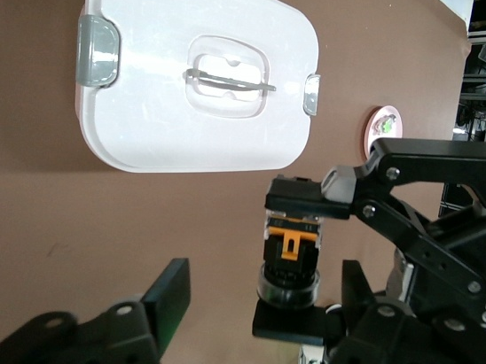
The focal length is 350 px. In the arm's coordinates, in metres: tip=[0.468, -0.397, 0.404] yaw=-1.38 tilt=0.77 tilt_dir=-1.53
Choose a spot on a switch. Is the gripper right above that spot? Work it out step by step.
Switch: pixel (289, 257)
Spot straight below the gripper: (65, 163)
Error right in the image ≈ 0.020 m
Error up in the image ≈ 0.005 m (measured parallel to the ground, though from here the point appears below the landing spot)
Image right, in the arm's axes = (cos(yaw), sin(yaw)) = (cos(-1.38), sin(-1.38)) = (0.190, -0.982)
Image up, in the arm's axes = (-sin(yaw), cos(yaw)) = (0.982, 0.190)
Move = error right × image right + error up × image up = 0.020 × (0.190, -0.982) + 0.005 × (0.982, 0.190) = (0.009, -0.019) m
Target = tip + move = (0.468, -0.397) + (0.009, -0.019) = (0.477, -0.416) m
Distance to move = √(0.009² + (-0.019)²) = 0.021 m
Lined up (within 0.02 m)? 0.021 ≥ 0.02, so no
